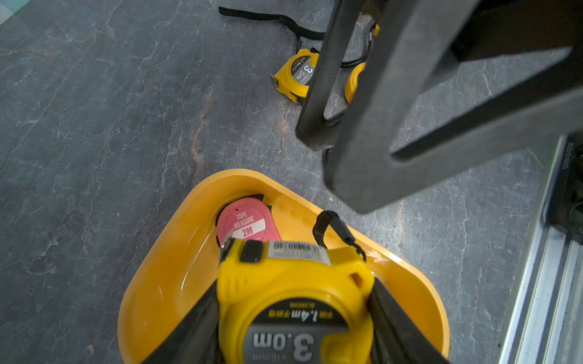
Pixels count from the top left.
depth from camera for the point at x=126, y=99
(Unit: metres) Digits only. 0.251
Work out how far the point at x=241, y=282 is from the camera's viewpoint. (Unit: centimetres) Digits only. 7.2
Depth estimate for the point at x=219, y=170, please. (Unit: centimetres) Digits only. 24.4
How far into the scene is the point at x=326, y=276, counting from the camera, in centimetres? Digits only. 7.4
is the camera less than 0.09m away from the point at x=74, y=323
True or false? False.
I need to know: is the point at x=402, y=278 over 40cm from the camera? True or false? False.
